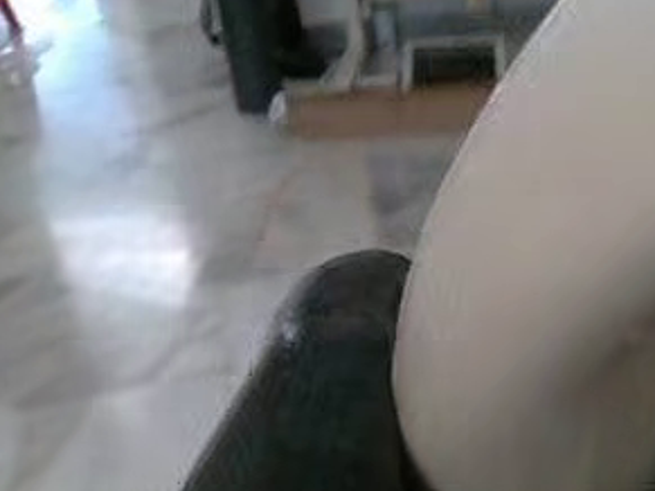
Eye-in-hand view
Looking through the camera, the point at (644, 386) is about 2.2 inches away.
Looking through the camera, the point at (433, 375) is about 2.3 inches away.
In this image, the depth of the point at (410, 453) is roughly 2.5 inches.
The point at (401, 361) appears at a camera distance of 2.5 inches.
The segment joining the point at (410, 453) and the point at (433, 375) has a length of 0.3 inches.
